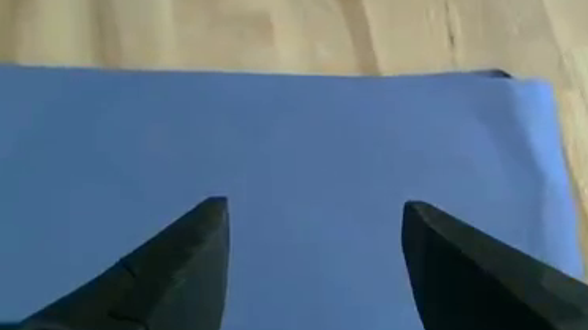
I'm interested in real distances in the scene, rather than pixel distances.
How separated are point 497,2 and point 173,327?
23.2 centimetres

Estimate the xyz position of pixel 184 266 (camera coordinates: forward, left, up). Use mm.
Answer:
(72, 15, -14)

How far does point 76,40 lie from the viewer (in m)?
0.22

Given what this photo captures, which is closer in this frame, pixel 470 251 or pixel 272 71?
pixel 470 251

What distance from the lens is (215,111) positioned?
0.22 metres

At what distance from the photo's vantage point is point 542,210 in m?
0.22

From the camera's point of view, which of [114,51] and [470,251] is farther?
[114,51]

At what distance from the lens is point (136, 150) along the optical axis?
8.24 inches

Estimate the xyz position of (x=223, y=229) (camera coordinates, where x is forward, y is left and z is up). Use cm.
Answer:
(9.2, 1.3, -1.1)

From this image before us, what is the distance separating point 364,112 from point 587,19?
0.12 m

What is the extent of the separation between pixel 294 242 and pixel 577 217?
12.0 centimetres

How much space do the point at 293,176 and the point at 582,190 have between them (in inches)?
4.90

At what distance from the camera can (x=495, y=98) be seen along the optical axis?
229 mm

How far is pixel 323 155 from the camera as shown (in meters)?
0.22

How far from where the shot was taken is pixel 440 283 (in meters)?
0.09

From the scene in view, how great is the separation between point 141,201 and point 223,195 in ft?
0.11

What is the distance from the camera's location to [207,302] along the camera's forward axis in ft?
0.28

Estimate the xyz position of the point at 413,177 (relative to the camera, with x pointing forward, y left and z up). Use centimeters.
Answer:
(21.7, -5.0, -0.5)

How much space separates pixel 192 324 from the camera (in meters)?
0.07
